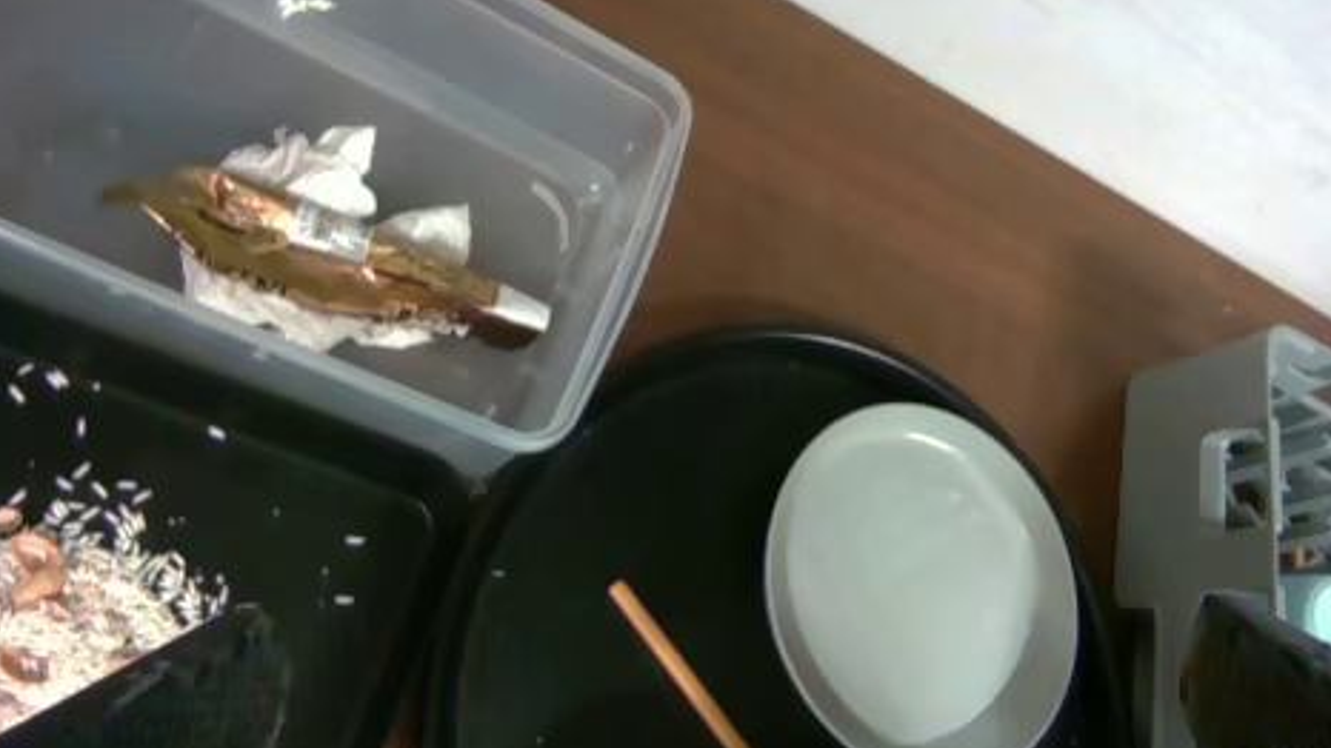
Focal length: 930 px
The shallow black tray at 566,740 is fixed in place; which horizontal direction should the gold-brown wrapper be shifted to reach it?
Right.
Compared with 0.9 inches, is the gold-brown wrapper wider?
Yep.
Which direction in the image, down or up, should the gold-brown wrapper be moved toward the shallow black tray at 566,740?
Down.
